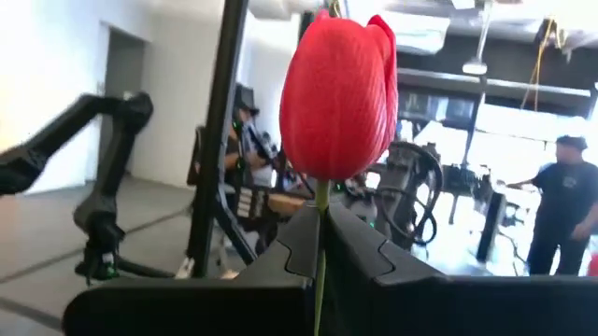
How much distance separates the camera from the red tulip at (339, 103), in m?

about 0.091 meters

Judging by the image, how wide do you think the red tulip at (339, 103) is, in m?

about 0.039 meters

